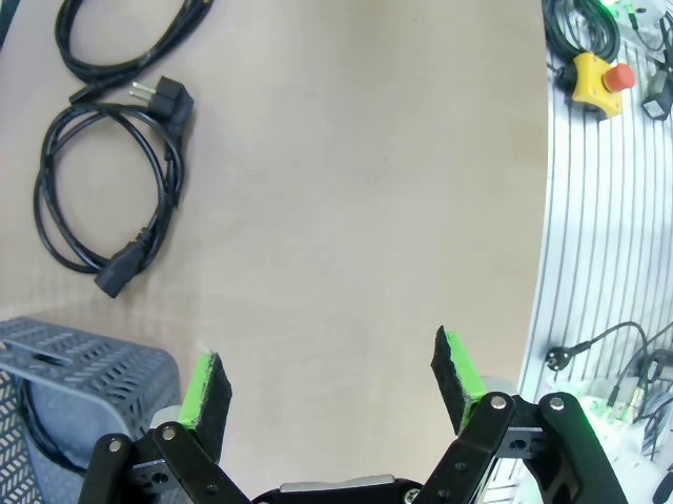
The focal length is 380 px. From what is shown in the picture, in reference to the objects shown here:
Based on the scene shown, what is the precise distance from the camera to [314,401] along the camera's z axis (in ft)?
1.029

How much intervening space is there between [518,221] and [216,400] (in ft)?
0.969

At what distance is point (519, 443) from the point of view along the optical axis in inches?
3.63

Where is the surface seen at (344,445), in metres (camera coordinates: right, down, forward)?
(0.006, 0.171, 0.319)

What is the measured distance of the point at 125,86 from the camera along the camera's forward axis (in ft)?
0.922

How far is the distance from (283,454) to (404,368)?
0.136 metres

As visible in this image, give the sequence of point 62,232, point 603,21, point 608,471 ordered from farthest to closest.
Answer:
point 603,21 → point 62,232 → point 608,471

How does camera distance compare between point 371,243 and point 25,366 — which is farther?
point 371,243

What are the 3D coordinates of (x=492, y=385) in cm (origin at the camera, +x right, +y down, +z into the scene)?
(4.7, 3.9, 10.6)

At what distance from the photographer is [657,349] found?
488 millimetres

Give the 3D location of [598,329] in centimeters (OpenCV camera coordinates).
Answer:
(40.3, 11.0, 48.7)

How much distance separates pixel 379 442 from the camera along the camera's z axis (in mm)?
321

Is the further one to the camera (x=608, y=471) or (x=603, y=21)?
(x=603, y=21)

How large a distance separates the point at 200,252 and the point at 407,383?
20.8 cm

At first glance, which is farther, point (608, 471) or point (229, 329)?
point (229, 329)

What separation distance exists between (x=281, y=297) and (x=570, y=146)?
457mm

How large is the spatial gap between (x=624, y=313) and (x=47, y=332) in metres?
0.756

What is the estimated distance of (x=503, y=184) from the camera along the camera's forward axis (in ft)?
1.025

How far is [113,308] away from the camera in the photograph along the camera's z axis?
294 millimetres

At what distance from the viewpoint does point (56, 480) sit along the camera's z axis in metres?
0.296

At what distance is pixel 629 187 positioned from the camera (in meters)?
0.479

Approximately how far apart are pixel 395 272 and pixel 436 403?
0.129 m

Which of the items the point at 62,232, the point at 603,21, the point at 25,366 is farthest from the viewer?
the point at 603,21
